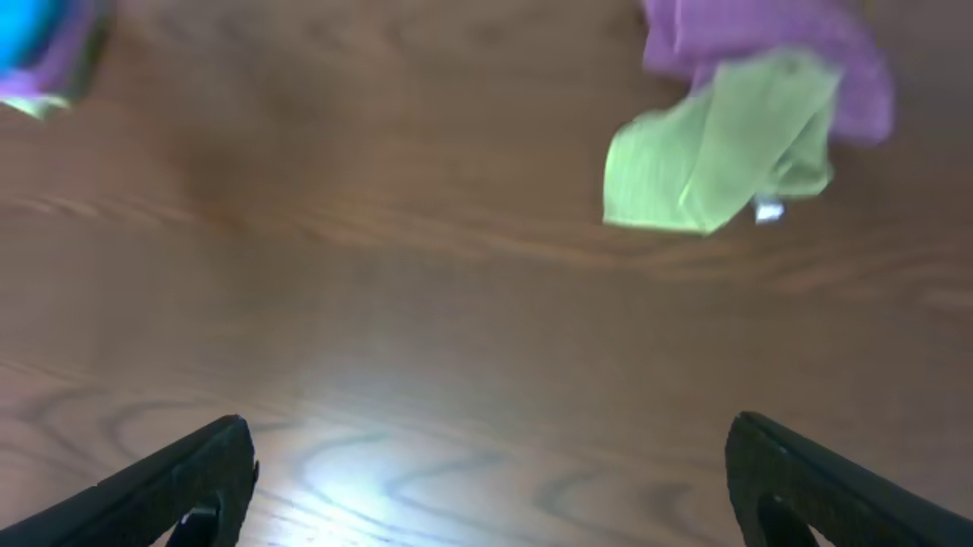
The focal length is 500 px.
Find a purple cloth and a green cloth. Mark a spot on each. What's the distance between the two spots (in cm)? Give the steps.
Purple cloth: at (707, 32), depth ≈ 44.4 cm
Green cloth: at (735, 146), depth ≈ 41.6 cm
Gap in the image plane ≈ 11.1 cm
Depth gap = 44.4 − 41.6 = 2.8 cm
Total distance = √(gap in the image plane² + depth gap²) = √(11.1² + 2.8²) = 11.4 cm
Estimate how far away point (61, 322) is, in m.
0.534
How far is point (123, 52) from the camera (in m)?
0.594
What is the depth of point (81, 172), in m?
0.569
